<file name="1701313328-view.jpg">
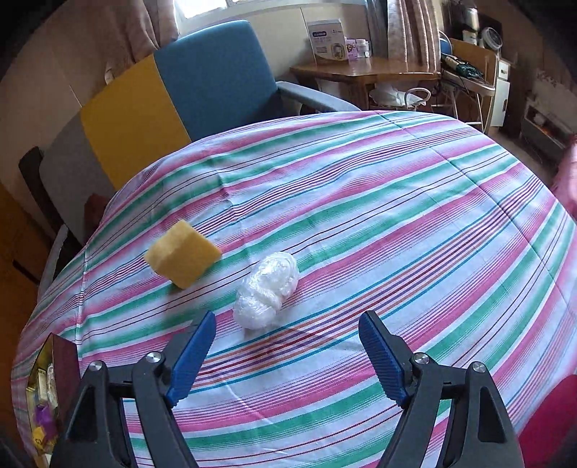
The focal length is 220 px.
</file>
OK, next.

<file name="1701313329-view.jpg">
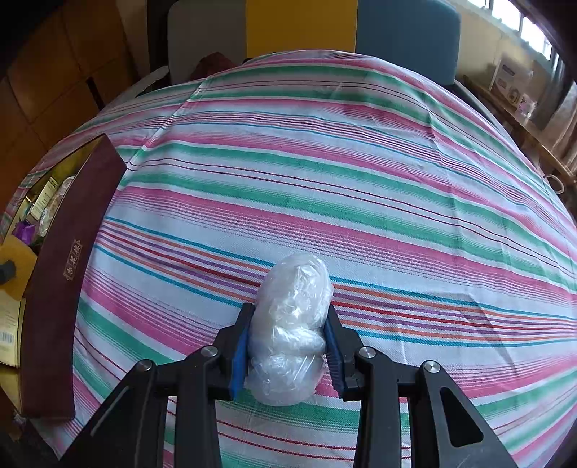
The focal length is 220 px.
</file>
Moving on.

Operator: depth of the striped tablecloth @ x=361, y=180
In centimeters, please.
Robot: 17.5
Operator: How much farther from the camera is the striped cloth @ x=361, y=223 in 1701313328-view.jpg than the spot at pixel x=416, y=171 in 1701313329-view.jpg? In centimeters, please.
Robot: 5.3
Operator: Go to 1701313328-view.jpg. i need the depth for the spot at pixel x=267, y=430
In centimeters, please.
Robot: 13.8
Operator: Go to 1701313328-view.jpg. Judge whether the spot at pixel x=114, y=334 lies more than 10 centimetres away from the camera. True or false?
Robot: true
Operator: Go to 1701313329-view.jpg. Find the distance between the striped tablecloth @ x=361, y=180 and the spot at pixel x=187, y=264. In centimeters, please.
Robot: 15.2
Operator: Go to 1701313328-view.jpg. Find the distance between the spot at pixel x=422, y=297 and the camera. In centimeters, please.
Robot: 17.2
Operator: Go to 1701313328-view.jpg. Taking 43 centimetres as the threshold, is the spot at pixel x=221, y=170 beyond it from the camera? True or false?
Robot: false
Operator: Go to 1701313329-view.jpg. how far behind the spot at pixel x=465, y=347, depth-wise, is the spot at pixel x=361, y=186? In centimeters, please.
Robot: 6.4
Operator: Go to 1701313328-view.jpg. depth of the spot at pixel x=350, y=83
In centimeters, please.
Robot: 56.7
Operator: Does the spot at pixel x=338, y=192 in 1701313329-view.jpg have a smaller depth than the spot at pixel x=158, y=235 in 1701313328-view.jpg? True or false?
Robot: true
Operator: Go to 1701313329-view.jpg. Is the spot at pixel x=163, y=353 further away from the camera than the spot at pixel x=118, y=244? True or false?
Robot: false
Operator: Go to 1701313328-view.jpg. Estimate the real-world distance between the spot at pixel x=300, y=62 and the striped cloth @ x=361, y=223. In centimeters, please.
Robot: 114.0
